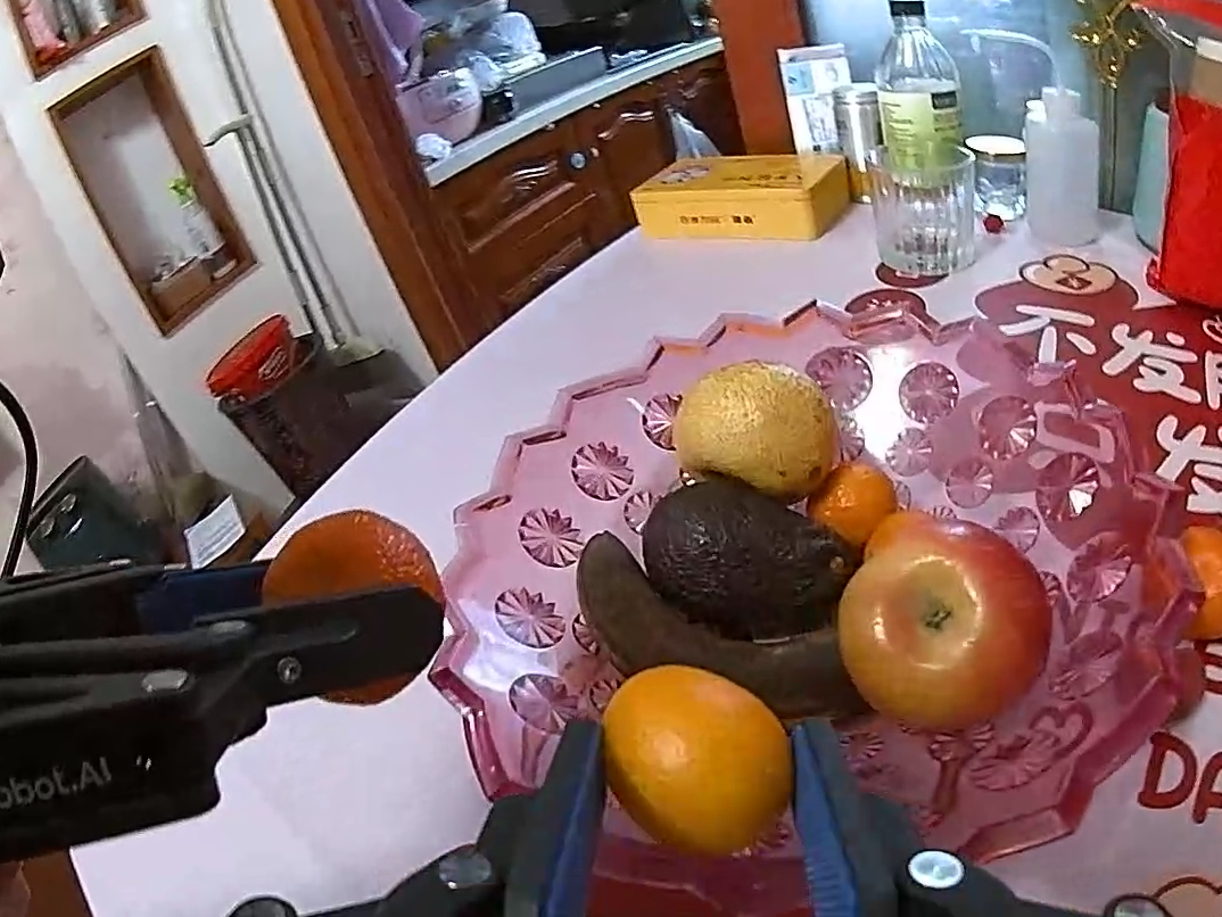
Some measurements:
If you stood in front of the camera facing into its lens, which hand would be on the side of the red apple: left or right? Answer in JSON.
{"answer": "left"}
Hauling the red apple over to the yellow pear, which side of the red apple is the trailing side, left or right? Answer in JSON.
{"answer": "right"}
